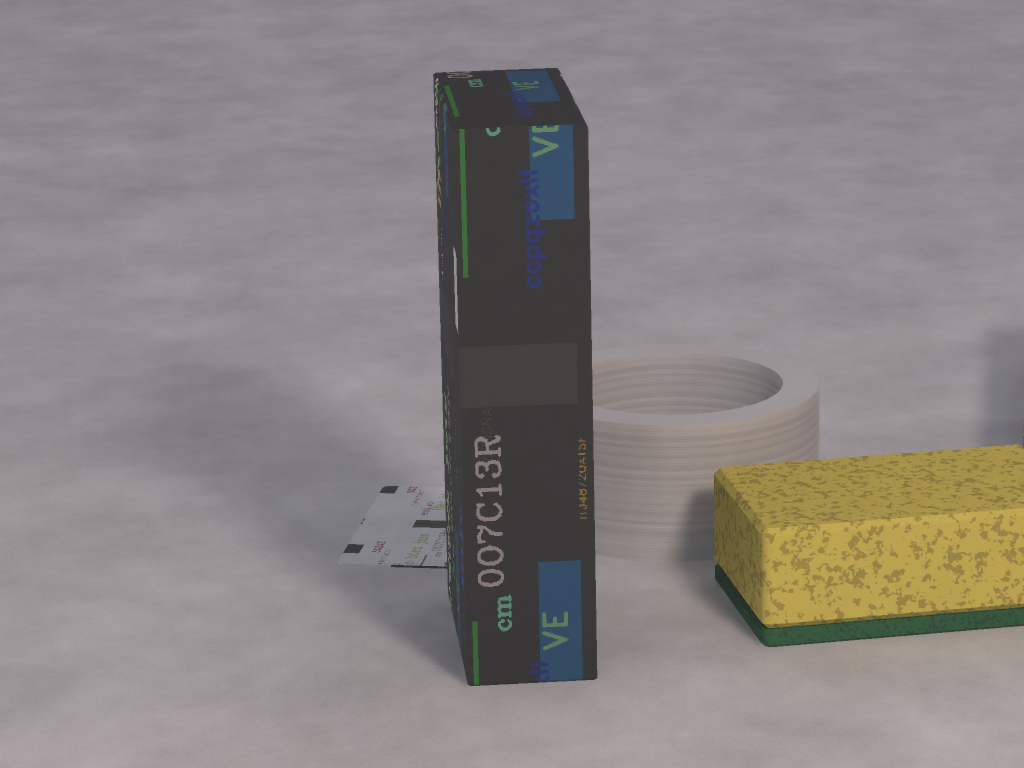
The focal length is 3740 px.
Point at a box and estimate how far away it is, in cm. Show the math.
Location: (516, 374)
Endpoints: (509, 70), (527, 682)
Size in pixels = √((527 − 509)² + (682 − 70)²) = 612 px
Real size ≈ 19.2 cm
Distance from the camera = focal length × real size / size in pixels = 3740 × 19.2 / 612 = 117.3 cm
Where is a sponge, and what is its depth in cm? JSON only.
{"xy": [873, 544], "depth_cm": 117.2}
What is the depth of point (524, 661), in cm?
114.8
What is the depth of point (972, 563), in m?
1.180
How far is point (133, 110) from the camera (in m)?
1.982
